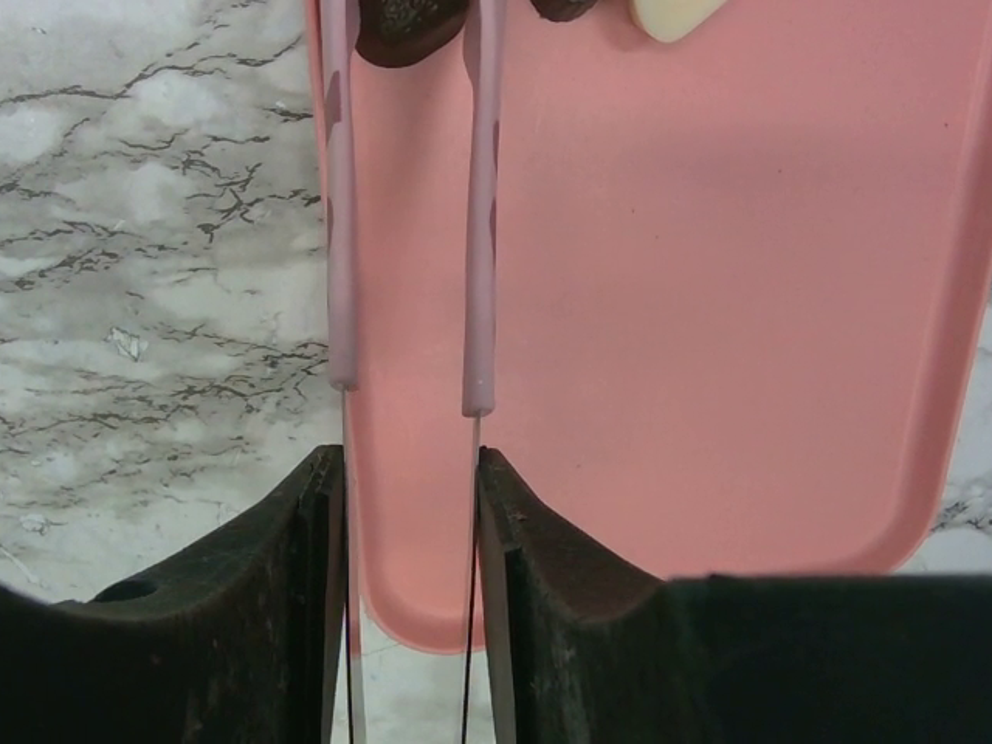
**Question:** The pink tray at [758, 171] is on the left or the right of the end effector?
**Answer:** right

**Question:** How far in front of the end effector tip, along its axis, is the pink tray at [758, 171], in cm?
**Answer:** 11

